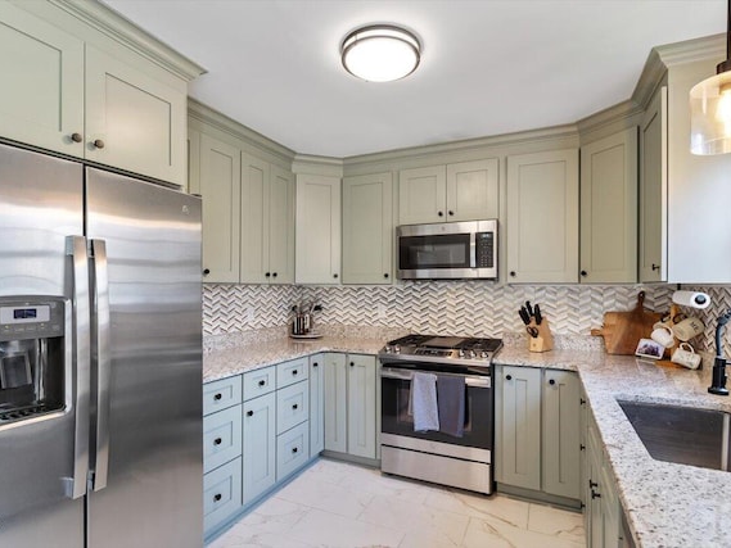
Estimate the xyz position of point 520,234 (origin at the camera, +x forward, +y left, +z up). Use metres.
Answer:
(2.77, -1.09, 0.28)

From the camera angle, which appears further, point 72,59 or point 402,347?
point 402,347

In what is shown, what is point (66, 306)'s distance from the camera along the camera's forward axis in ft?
4.12

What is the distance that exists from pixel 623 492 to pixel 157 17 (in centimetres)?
216

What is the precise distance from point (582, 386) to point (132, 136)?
7.93 feet

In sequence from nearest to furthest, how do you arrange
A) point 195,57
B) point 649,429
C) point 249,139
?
point 649,429 → point 195,57 → point 249,139

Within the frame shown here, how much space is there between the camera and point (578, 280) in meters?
2.61

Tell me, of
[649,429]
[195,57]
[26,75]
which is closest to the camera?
[26,75]

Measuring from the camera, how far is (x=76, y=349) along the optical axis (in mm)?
1274

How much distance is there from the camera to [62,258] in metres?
1.25

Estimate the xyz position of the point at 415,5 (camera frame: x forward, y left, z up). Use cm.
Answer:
(147, -19, 100)

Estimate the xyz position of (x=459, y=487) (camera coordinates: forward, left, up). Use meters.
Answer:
(2.56, -0.61, -1.38)

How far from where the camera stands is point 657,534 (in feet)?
2.49

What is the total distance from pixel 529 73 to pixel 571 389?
176 centimetres

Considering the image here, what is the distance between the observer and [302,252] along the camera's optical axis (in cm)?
322

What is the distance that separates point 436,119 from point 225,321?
203 centimetres

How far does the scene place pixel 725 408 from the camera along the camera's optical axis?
1.48 meters

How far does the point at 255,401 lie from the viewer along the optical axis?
7.78ft

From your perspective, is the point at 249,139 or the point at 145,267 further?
the point at 249,139

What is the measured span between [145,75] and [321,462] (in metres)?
2.71

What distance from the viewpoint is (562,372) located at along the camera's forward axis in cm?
236

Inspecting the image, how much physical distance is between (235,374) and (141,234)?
1.00 meters

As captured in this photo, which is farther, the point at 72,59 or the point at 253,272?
the point at 253,272
